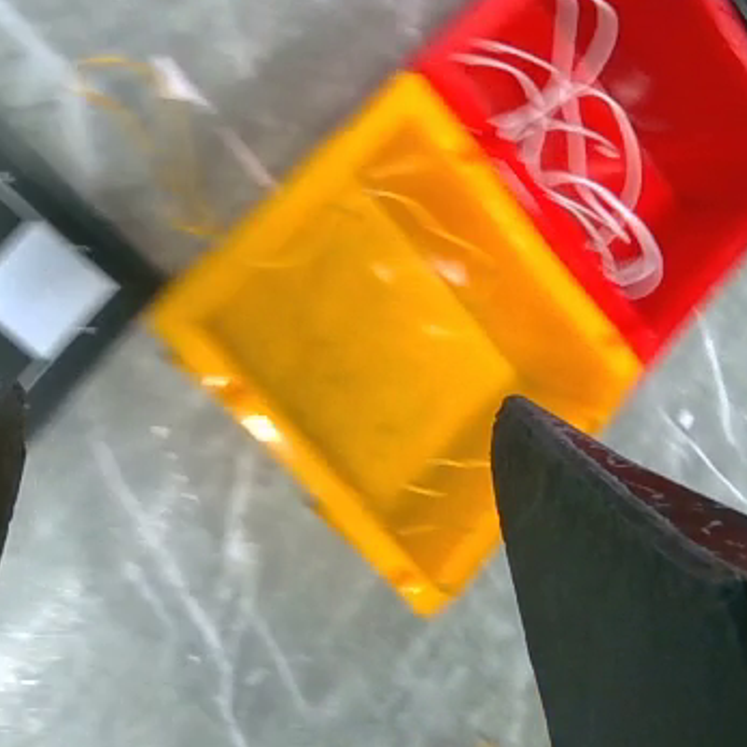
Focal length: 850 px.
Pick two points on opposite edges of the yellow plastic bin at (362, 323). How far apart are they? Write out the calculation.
Physical span ≈ 11.7 cm
Edges: (287, 463), (534, 233)
Span in the image = sqrt((534 - 287)^2 + (463 - 233)^2) = 338 px
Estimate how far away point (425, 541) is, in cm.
34.7
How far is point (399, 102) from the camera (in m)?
0.274
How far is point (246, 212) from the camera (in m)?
0.339
